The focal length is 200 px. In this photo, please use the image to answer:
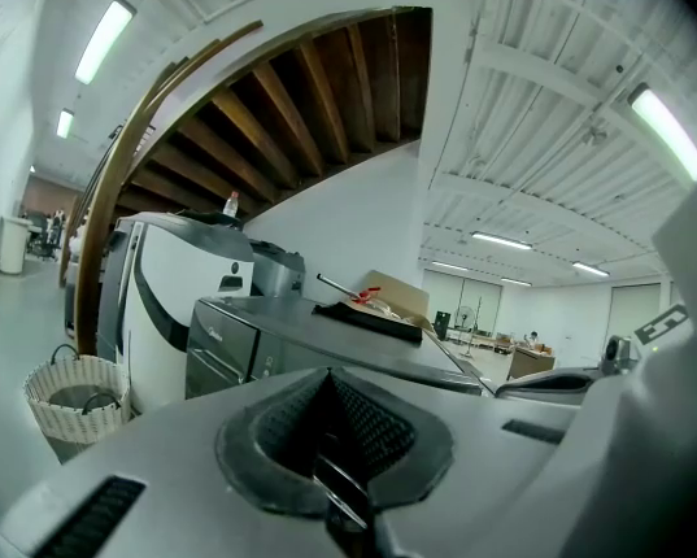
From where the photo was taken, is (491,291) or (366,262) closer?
(366,262)

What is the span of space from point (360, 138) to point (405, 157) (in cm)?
51.4

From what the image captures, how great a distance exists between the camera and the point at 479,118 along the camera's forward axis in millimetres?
1170

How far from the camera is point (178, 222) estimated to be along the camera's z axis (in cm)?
54.9

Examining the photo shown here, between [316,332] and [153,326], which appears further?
[153,326]

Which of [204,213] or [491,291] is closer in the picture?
[204,213]

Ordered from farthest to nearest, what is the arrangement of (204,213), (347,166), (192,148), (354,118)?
(347,166) > (354,118) > (192,148) > (204,213)

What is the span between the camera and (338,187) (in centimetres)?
176.7

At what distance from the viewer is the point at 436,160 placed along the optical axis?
1771 millimetres

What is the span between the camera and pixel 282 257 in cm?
132.2

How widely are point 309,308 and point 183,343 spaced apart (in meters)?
0.486

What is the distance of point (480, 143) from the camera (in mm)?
1461

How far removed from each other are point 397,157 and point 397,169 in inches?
5.20

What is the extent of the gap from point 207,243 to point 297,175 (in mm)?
1447

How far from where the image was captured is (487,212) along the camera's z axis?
2.624m

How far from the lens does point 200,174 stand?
1.138 m

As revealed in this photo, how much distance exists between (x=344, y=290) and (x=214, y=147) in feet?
4.318

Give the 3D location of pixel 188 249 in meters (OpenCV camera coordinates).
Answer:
(-0.556, -0.100, 0.553)

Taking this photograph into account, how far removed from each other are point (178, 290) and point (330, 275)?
1.298m

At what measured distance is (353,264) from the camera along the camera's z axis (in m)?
1.756

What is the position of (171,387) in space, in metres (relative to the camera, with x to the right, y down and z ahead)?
(-0.639, 0.414, 0.506)

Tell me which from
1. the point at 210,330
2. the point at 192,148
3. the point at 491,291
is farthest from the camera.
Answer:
the point at 491,291

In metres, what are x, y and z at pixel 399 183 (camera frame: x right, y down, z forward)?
(0.495, -0.903, 1.739)
